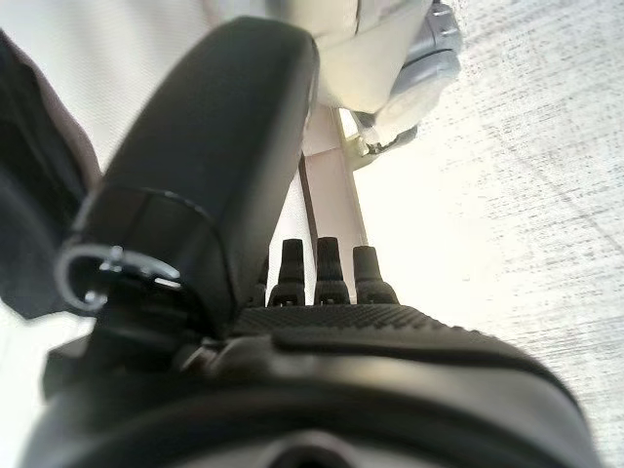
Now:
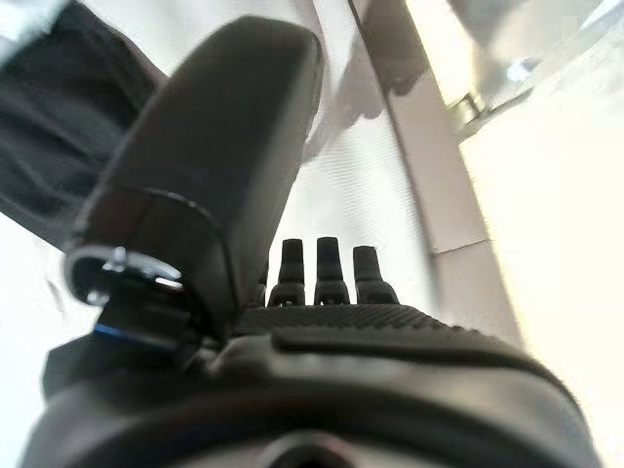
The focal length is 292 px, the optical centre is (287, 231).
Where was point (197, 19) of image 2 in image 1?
[134, 74]
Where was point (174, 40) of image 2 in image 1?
[106, 87]
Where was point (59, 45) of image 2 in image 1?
out of view
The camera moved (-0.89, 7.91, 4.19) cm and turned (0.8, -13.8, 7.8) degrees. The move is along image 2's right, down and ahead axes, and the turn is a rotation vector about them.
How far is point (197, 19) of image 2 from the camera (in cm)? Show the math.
Match in image 1: (134, 74)
Lens distortion: small
With the camera's turn undone = (134, 74) rotated by (-0.8, 13.8, -7.8) degrees = (199, 109)
Parallax in y = 109 − 19 = 90 px
Pixels from centre = 109 − 231 = -122 px
Depth = (focal length × move down − pixels from centre × move ahead) / parallax = (292 × 7.91 − (-122) × 4.19) / 90 = (2309.72 − (-511.18)) / 90 = 2820.9 / 90 = 31.3 cm
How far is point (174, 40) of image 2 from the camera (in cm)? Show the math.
Match in image 1: (106, 87)
Lens distortion: small
With the camera's turn undone = (106, 87) rotated by (-0.8, 13.8, -7.8) degrees = (178, 126)
Parallax in y = 126 − 40 = 86 px
Pixels from centre = 126 − 231 = -105 px
Depth = (focal length × move down − pixels from centre × move ahead) / parallax = (292 × 7.91 − (-105) × 4.19) / 86 = (2309.72 − (-439.95)) / 86 = 2749.67 / 86 = 32.0 cm
